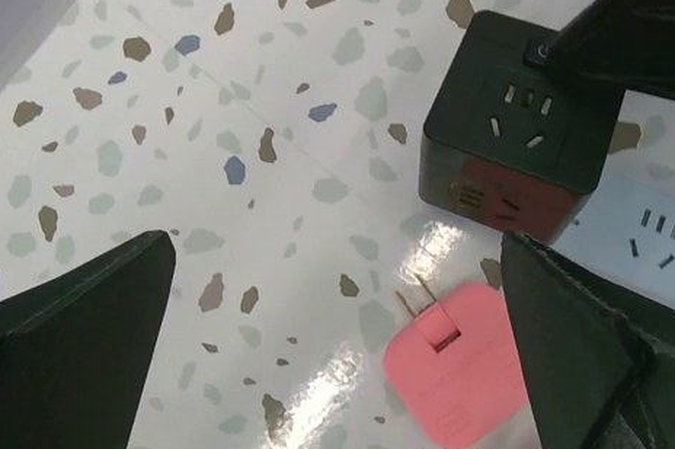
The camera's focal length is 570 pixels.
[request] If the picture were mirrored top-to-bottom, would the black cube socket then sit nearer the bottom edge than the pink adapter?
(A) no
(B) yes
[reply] B
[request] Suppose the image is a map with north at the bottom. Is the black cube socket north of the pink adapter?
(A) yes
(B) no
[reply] B
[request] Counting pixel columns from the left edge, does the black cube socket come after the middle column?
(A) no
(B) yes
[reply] B
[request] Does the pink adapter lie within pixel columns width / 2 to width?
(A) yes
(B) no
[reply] A
